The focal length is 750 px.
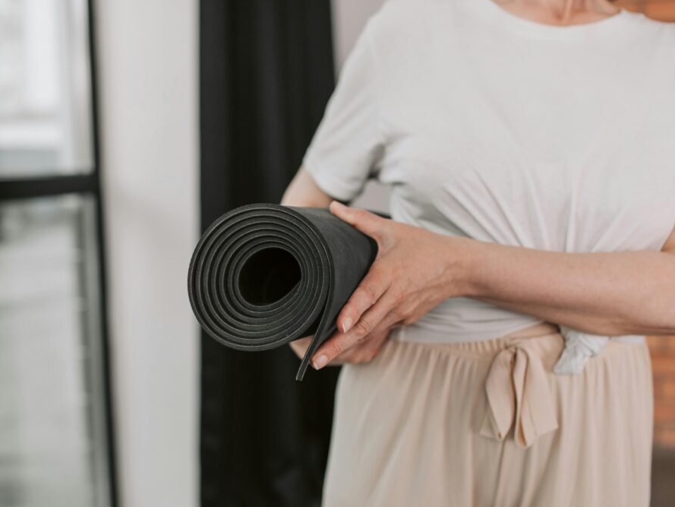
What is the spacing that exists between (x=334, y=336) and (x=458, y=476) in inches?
13.7

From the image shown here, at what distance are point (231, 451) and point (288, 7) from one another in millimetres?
1337

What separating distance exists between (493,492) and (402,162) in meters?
0.44

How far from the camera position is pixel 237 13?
2.13 m

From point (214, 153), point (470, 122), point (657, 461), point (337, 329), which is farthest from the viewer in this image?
point (657, 461)

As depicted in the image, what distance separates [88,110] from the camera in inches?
80.4

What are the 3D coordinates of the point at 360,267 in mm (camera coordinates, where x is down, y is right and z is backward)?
(14, 23, -756)

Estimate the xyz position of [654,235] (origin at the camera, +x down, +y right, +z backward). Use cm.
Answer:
(-2, 40, -94)

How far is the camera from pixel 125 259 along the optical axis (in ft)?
7.02

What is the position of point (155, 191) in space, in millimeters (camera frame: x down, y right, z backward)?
(-171, -506, -2106)

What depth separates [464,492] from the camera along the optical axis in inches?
38.2

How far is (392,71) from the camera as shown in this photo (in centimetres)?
102

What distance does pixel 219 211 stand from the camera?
202cm

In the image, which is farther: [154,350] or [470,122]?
[154,350]

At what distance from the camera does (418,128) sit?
3.20 ft

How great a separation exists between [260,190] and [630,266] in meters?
1.46

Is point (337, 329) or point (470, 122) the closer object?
point (337, 329)

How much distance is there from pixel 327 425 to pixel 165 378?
2.10 ft

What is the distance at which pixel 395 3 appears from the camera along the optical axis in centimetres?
105

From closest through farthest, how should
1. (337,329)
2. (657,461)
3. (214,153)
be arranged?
(337,329) → (214,153) → (657,461)

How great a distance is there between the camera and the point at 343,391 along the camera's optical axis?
1088 millimetres

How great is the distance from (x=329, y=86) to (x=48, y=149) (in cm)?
85
